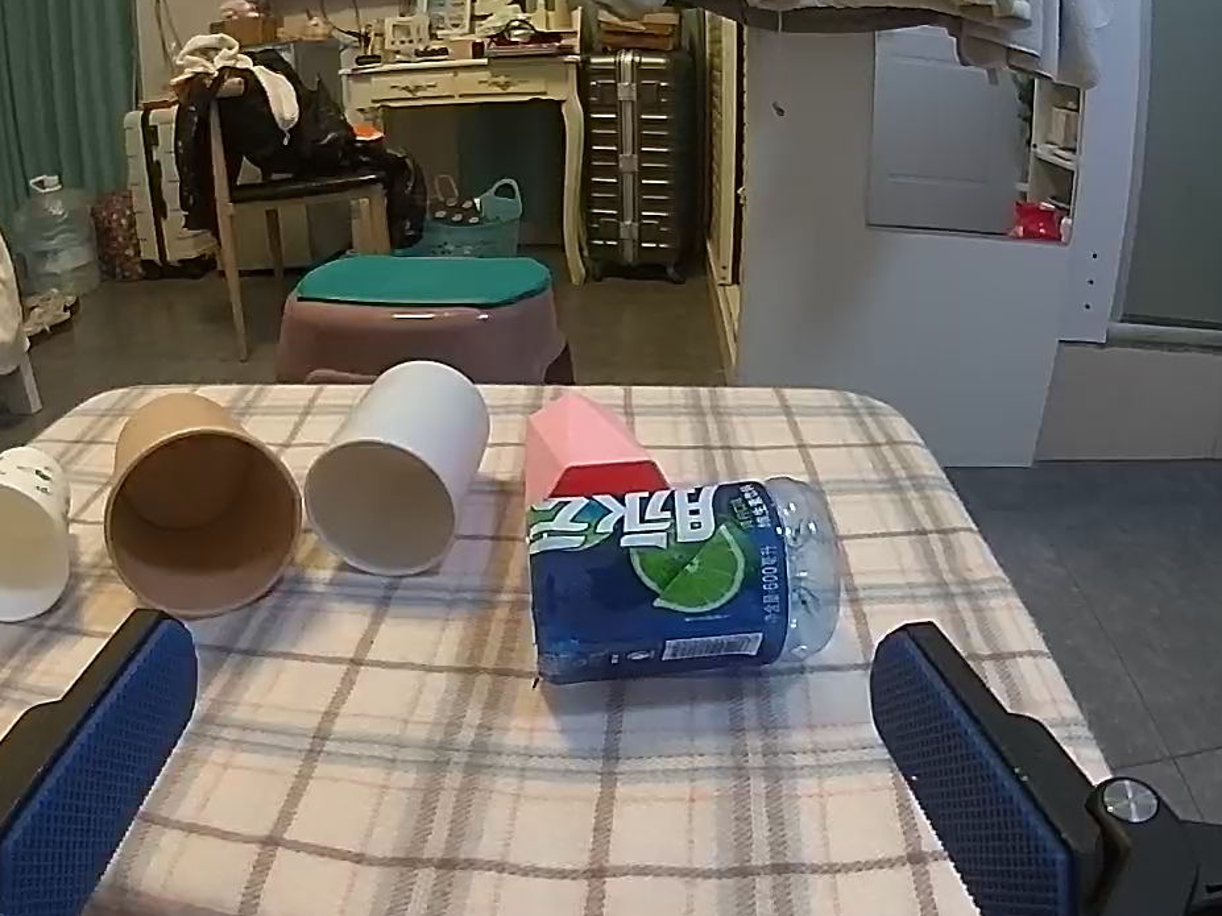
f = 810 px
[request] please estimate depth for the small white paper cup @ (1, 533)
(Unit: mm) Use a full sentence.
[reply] The small white paper cup @ (1, 533) sits 309 mm from the camera.
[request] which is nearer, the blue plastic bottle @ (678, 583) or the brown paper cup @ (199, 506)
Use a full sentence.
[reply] Out of the blue plastic bottle @ (678, 583) and the brown paper cup @ (199, 506), closest to the camera is the blue plastic bottle.
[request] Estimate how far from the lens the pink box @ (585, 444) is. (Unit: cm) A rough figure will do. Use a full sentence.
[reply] The estimated depth of the pink box @ (585, 444) from the camera is 34 cm.
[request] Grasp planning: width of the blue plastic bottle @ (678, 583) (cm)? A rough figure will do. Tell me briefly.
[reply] The blue plastic bottle @ (678, 583) measures 7 cm across.
